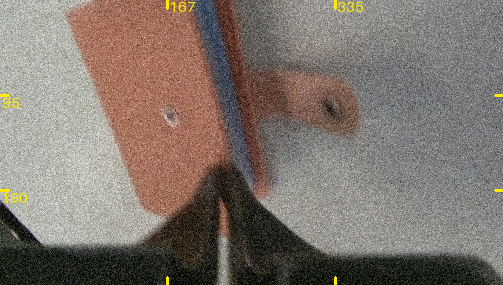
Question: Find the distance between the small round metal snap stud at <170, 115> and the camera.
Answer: 15.5 cm

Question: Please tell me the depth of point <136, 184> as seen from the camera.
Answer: 18.9 cm

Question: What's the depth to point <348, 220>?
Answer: 18.5 cm

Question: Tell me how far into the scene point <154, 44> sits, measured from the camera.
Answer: 14.2 cm

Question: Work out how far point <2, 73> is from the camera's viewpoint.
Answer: 21.5 cm

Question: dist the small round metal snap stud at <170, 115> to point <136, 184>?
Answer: 5.3 cm

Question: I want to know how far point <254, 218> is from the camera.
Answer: 9.3 cm

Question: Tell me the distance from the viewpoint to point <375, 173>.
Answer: 16.9 cm

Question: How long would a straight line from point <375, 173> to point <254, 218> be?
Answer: 9.3 cm

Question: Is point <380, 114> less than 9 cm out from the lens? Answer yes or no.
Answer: no

